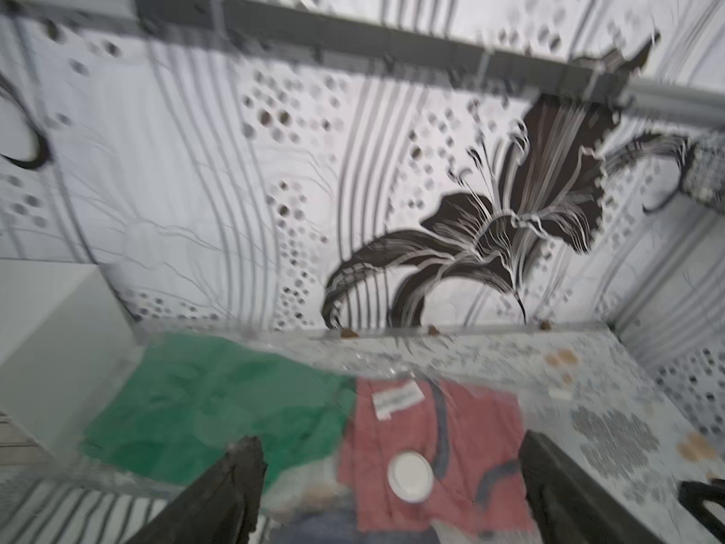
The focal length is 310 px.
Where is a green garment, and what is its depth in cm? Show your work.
Pixel: (207, 391)
Edge pixels: (122, 389), (331, 452)
Apparent size = sqrt((331 - 122)^2 + (452 - 389)^2) = 218 px
Physical size ≈ 29.3 cm
Depth = focal length * physical size / apparent size = 310 * 29.3 / 218 = 41.7 cm
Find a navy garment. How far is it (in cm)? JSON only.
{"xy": [328, 527], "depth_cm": 34.1}
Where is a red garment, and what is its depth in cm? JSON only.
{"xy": [479, 412], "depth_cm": 45.2}
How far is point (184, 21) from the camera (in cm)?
26.9
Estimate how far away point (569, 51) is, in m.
0.37
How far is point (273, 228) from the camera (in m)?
0.46
